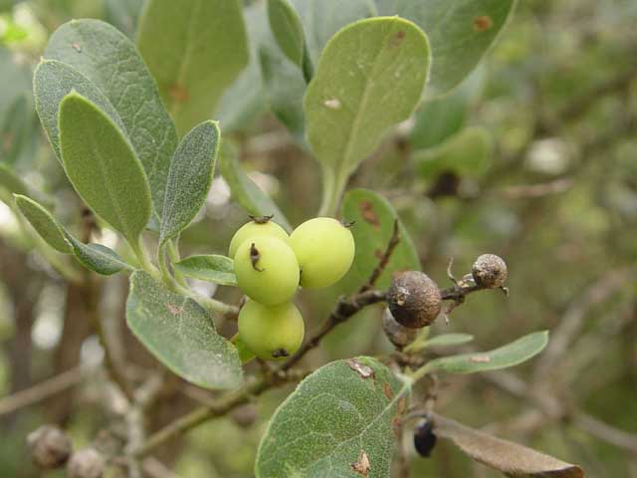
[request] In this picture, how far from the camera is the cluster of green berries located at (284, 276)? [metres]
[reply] It's roughly 0.119 metres from the lens.
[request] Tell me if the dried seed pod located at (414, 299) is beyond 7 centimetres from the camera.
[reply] yes
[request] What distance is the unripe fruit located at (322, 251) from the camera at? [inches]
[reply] Close to 4.9 inches.
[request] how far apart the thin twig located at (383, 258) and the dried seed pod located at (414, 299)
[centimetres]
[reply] Looks like 1.6 centimetres.
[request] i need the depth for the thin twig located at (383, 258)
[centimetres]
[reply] Close to 14.2 centimetres.
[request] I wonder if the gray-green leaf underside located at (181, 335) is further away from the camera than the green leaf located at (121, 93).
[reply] no
